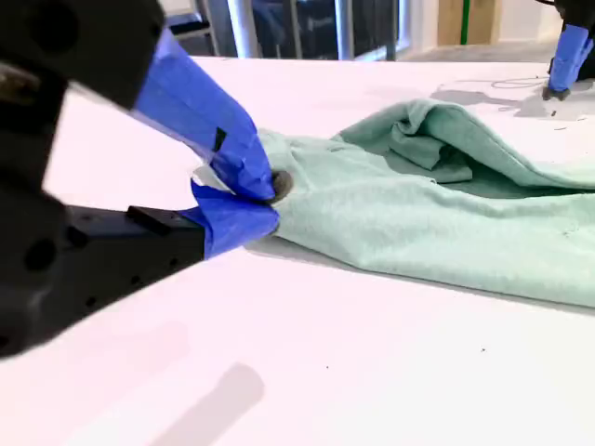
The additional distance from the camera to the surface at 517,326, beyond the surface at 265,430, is 0.03m.
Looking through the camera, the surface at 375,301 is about 0.17m away.
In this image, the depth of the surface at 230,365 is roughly 0.15m.
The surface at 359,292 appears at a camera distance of 0.18m.
